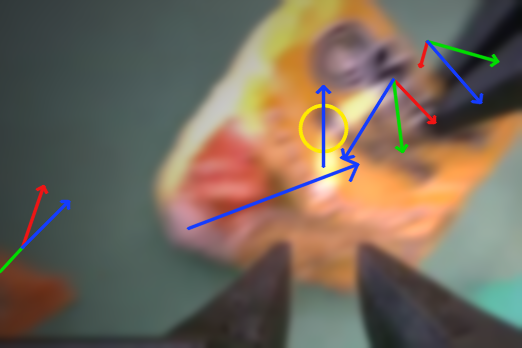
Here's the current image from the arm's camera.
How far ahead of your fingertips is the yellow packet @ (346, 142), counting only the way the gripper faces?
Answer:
approximately 0.032 meters
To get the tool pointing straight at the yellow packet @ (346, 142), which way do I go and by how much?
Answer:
0.009 meters to the right, then 0.027 meters up
